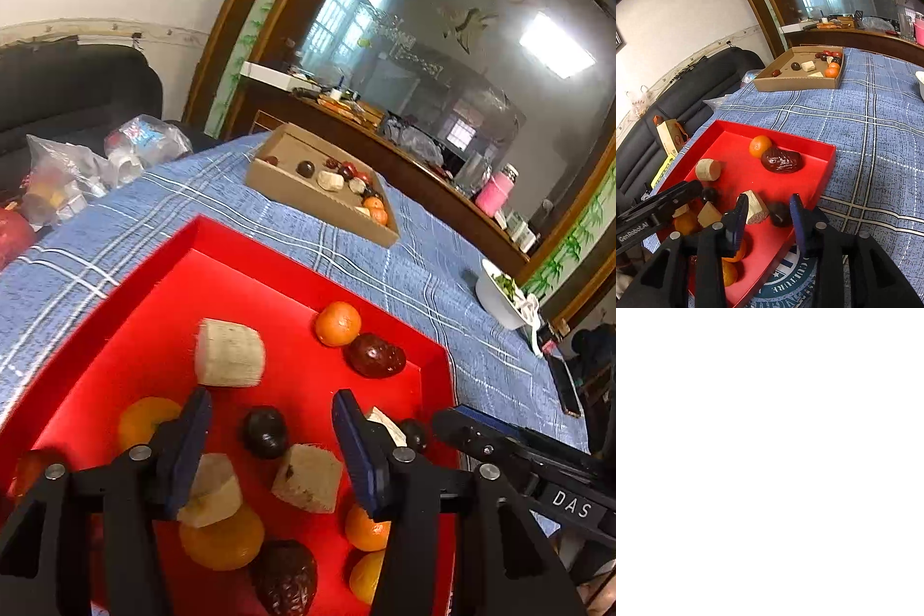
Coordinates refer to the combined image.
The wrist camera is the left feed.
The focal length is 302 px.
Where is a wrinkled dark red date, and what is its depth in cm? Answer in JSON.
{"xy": [375, 355], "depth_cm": 19.7}
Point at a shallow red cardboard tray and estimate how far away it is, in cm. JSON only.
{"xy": [158, 253], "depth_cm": 17.1}
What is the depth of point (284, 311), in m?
0.223
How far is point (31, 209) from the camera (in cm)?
52.2
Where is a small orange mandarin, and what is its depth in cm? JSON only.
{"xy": [337, 323], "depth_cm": 20.0}
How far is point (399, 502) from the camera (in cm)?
6.1
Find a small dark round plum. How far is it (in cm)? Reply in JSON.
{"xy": [265, 431], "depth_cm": 13.5}
